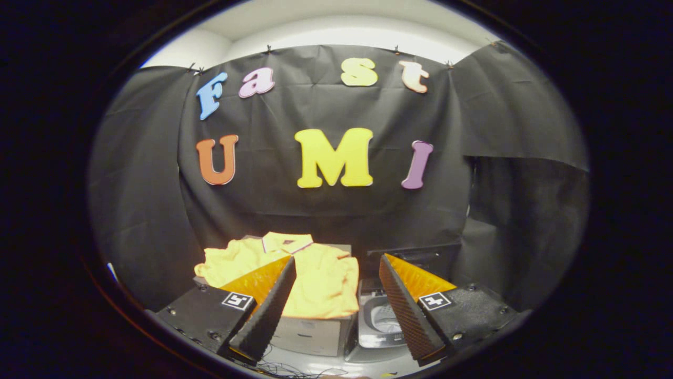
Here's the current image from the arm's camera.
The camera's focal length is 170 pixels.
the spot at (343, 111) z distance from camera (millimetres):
756
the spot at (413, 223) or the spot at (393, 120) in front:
spot at (393, 120)
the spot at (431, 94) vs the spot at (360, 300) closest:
spot at (360, 300)
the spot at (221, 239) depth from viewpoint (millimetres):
888
